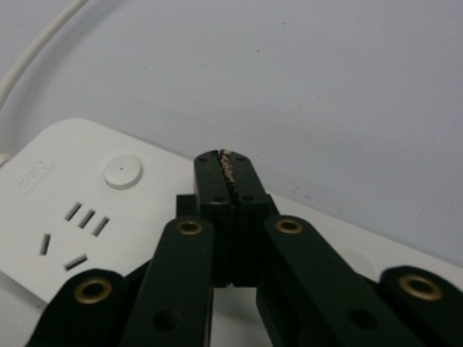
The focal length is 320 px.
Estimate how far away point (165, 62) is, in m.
0.210
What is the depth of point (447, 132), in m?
0.162
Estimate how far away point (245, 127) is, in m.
0.172
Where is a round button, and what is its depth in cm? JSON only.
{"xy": [123, 172], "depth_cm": 11.8}
